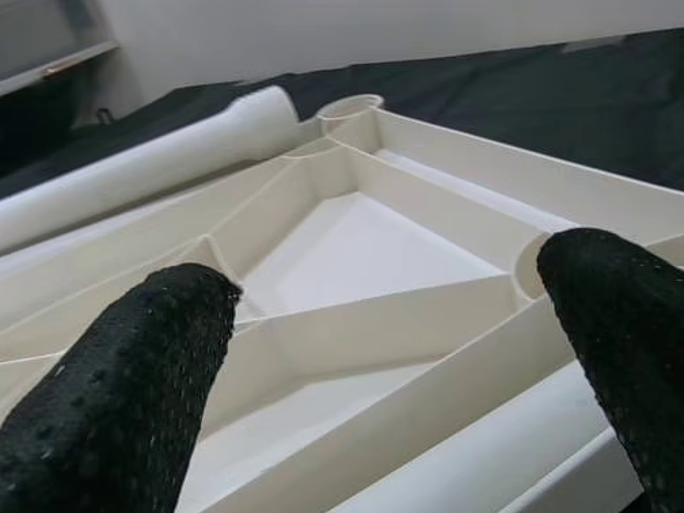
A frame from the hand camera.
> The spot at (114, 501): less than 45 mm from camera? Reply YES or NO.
NO.
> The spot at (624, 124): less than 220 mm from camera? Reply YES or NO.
NO.
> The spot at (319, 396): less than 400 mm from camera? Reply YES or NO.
YES.
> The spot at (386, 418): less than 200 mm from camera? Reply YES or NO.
YES.
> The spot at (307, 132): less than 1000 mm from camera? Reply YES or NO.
YES.
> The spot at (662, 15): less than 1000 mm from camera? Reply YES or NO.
YES.
